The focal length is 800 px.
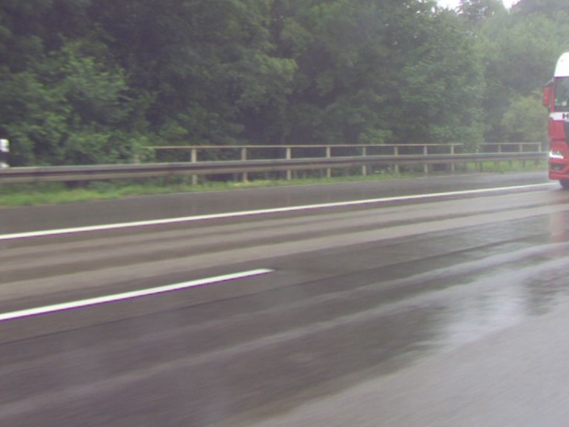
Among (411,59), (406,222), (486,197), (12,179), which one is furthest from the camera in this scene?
(411,59)

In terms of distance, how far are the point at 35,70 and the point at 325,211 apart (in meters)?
10.1

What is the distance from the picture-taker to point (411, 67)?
3382cm

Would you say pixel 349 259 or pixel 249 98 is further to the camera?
pixel 249 98

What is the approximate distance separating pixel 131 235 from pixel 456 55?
25819 mm

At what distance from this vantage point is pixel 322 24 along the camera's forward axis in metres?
33.5

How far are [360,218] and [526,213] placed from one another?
150 inches

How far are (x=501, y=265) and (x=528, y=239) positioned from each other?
2.52 metres

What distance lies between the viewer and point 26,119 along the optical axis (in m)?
20.8

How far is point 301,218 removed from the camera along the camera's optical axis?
13.9 metres

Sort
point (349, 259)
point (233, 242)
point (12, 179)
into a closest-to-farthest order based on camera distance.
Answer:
point (349, 259)
point (233, 242)
point (12, 179)

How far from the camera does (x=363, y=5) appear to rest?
33.7m

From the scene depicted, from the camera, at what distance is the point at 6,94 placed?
2118 cm

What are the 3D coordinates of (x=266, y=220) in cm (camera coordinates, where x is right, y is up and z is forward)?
(-32, -11, 1327)

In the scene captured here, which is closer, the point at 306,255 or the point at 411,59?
the point at 306,255

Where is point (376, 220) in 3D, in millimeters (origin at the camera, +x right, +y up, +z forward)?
(1400, -93, 13653)

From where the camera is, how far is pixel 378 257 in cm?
974

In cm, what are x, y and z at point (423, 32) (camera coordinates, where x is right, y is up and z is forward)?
(555, 719, 3468)

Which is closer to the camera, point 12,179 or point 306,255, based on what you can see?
point 306,255

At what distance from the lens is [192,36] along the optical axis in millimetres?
28148

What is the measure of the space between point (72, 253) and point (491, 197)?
12355 millimetres

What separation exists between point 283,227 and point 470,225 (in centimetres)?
295

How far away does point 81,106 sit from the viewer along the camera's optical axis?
21810 millimetres
